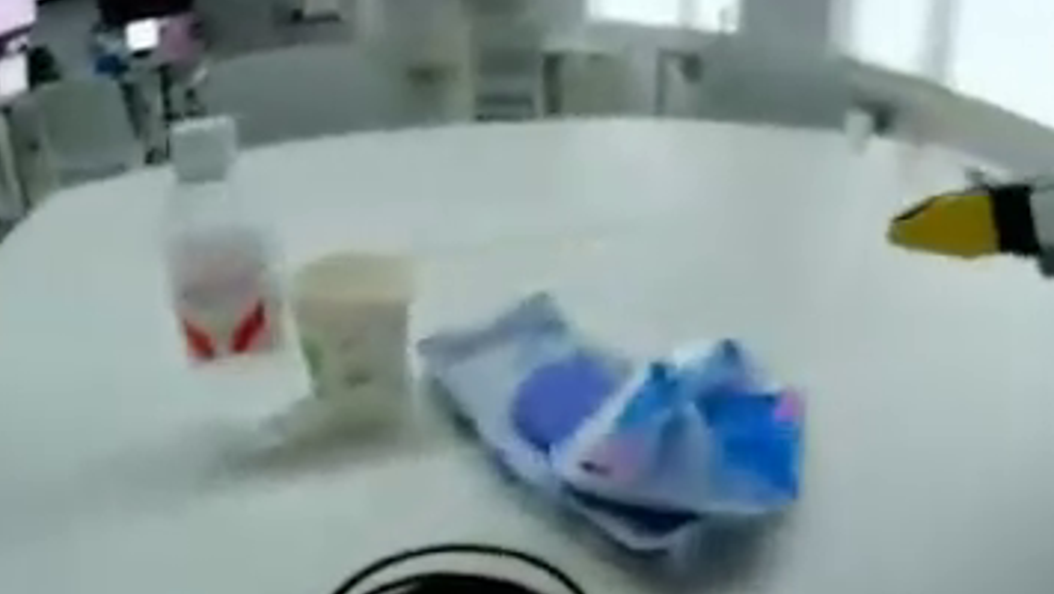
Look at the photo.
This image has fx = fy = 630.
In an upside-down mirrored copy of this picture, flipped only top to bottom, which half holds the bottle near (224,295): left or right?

left

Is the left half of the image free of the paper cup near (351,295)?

no

